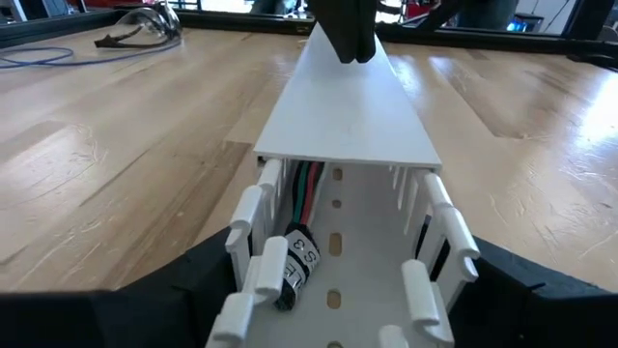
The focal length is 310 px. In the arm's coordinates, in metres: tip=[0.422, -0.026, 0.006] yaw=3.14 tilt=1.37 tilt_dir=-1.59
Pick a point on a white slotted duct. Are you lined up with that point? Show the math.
White slotted duct: pixel (337, 241)
Where the gripper would land if it went straight down: (340, 231)
Offset right in the image ≈ 0.001 m
Offset up in the image ≈ 0.009 m (measured parallel to the ground, though from here the point appears below the landing spot)
Image right, in the arm's axes = (cos(yaw), sin(yaw)) = (cos(3.14), sin(3.14)) = (-1.000, 0.002)
Image up, in the arm's axes = (-sin(yaw), cos(yaw)) = (-0.002, -1.000)
Move = offset right · image right + offset up · image up = 0.001 · (-1.000, 0.002) + 0.009 · (-0.002, -1.000) = (-0.001, -0.009) m
Goal = tip + move = (0.422, -0.026) + (-0.001, -0.009) = (0.421, -0.035) m
Length of the move = √((-0.001)² + (-0.009)²) = 0.009 m
Lined up (within 0.02 m)? 0.009 < 0.02, so yes
